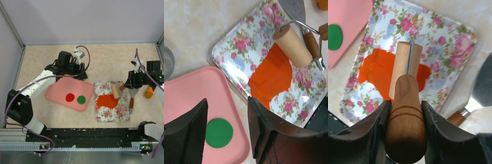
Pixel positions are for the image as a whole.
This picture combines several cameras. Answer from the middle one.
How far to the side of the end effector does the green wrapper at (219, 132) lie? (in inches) Left: 0.8 inches
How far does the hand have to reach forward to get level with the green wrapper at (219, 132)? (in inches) 1.4 inches
